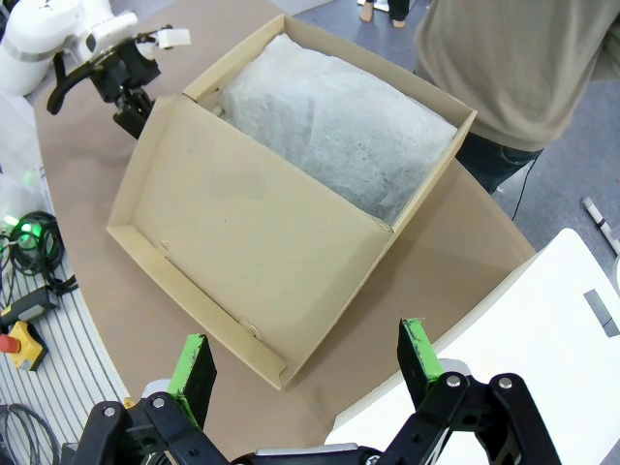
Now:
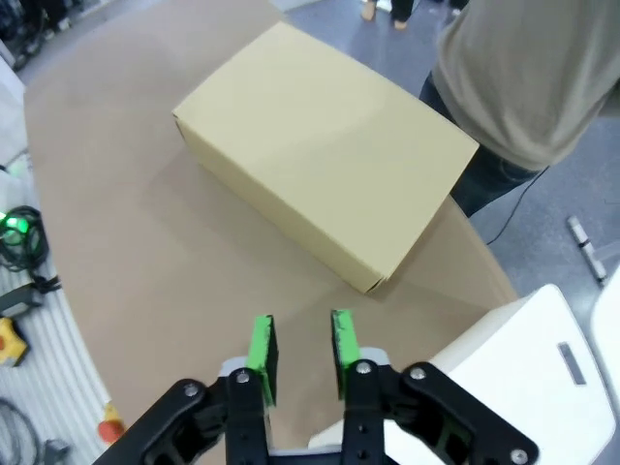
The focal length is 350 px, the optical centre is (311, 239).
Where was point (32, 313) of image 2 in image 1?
[48, 315]
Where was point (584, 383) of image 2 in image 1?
[617, 334]
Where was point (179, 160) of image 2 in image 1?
hidden
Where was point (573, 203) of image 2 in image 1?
[585, 185]
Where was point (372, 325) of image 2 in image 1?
[393, 293]
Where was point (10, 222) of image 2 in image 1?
[24, 227]
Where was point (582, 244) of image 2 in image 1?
[599, 224]
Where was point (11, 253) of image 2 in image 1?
[25, 257]
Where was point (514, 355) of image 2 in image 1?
[541, 314]
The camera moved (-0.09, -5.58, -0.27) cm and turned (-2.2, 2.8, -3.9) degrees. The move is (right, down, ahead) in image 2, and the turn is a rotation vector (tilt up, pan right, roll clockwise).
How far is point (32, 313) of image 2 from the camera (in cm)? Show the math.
In image 1: (48, 315)
Lens distortion: too large to triangulate
Depth by eye ≈ 56.5 cm
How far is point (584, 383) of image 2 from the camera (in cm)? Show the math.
In image 1: (617, 334)
Lens distortion: too large to triangulate
Depth by eye ≈ 32.7 cm
